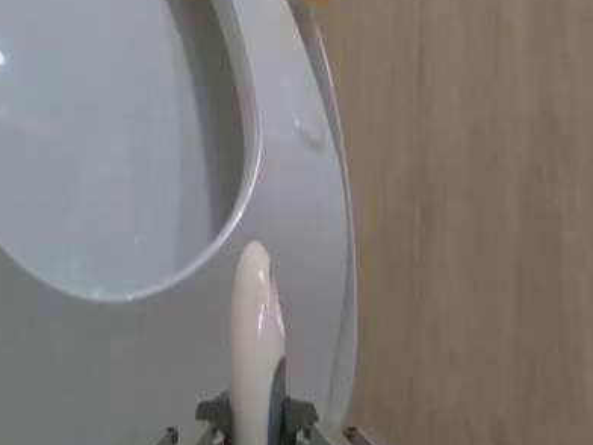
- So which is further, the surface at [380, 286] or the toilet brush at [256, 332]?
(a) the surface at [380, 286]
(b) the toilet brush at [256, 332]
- (a)
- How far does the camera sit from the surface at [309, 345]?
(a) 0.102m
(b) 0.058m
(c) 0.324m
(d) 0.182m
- (c)
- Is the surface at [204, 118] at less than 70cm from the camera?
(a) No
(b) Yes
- (b)
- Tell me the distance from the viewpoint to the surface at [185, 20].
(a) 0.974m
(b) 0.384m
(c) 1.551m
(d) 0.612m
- (b)
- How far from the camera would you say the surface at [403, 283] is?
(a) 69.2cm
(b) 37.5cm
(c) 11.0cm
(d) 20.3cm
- (a)
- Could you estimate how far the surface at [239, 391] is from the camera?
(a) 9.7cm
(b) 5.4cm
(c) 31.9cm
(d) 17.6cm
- (d)
